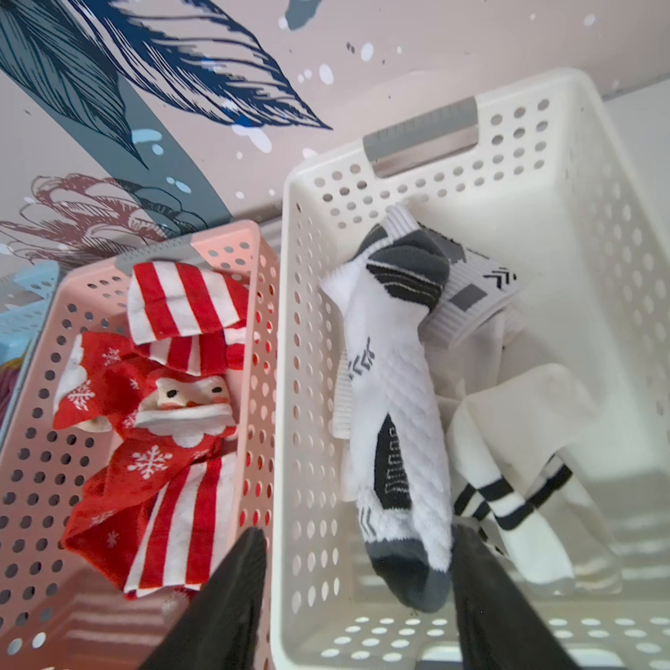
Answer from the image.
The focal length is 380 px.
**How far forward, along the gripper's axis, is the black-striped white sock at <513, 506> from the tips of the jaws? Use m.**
About 0.053 m

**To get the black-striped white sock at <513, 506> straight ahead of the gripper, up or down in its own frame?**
Down

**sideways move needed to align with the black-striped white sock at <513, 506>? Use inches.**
Right by 2.7 in

